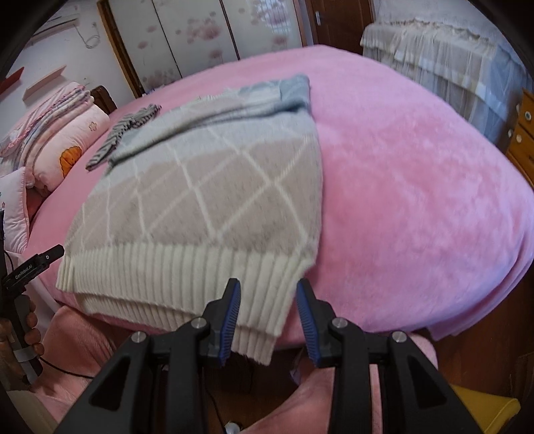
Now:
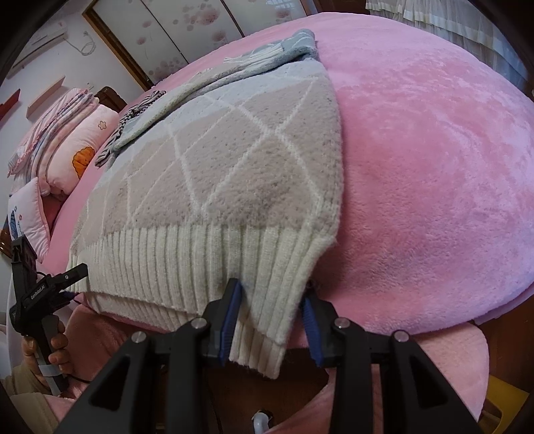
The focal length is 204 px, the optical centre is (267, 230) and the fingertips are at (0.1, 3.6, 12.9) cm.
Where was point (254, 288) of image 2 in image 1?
[254, 296]
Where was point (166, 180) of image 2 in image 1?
[182, 205]
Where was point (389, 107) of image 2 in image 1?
[360, 168]
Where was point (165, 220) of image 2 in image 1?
[183, 239]
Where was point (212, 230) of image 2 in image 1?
[225, 251]
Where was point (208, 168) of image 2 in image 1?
[221, 203]
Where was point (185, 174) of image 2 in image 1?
[200, 204]
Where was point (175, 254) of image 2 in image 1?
[191, 266]
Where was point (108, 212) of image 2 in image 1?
[118, 222]
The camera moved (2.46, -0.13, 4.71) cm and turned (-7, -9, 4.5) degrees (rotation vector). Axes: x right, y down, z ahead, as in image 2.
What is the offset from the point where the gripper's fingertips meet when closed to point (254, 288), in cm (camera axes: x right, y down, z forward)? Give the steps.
In image 1: (254, 296)
Lens distortion: small
Without the rotation = (254, 296) rotated by (7, 9, -4.5) degrees = (290, 269)
Shift in x = 290 - 254 = 36 px
Pixels from centre = 290 - 267 = 23 px
Depth = (focal length × move right - pixels from centre × move ahead) / shift = (204 × 2.46 - 23 × 4.71) / 36 = (501.84 - 108.33) / 36 = 393.51 / 36 = 10.9 cm
Right of the camera = (x - centre x) × depth / focal length = (254 - 267) × 10.9 / 204 = -0.7 cm
Down from the camera = (y - centre y) × depth / focal length = (288 - 230) × 10.9 / 204 = 3.1 cm
From the fingertips = (right, down, depth) - fingertips = (-0.7, 3.1, 10.9) - (0.1, 3.6, 12.9) = (-0.8, -0.5, -2.0) cm
Between the fingers? yes
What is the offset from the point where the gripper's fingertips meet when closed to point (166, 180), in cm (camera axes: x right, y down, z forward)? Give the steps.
In image 1: (182, 205)
Lens distortion: too large to triangulate
Depth ≈ 14.9 cm
Right of the camera ≈ -8.3 cm
Down from the camera ≈ -4.1 cm
From the fingertips = (right, down, depth) - fingertips = (-8.3, -4.1, 14.9) - (0.1, 3.6, 12.9) = (-8.4, -7.7, 2.0) cm
Between the fingers? no
